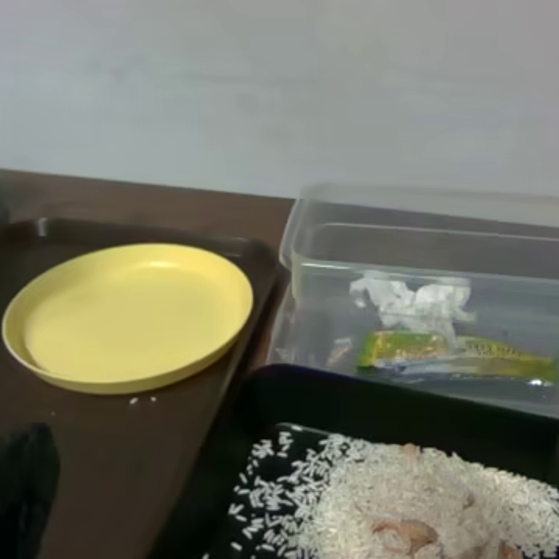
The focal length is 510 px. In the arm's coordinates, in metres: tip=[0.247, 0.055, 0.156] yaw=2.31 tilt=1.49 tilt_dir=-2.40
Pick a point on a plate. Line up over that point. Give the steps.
Plate: at (129, 317)
Going straight down, the gripper lands: below the image
Offset right in the image ≈ -0.133 m
Offset up in the image ≈ 0.266 m
Image right, in the arm's axes = (cos(yaw), sin(yaw)) = (cos(2.31), sin(2.31)) = (-0.674, 0.739)
Image up, in the arm's axes = (-sin(yaw), cos(yaw)) = (-0.739, -0.674)
Move = offset right × image right + offset up × image up = -0.133 × (-0.674, 0.739) + 0.266 × (-0.739, -0.674) = (-0.107, -0.278) m
Target = tip + move = (0.247, 0.055) + (-0.107, -0.278) = (0.140, -0.223) m
Distance to move = √((-0.107)² + (-0.278)²) = 0.298 m
Lined up already (within 0.02 m)? 0.298 ≥ 0.02, so no
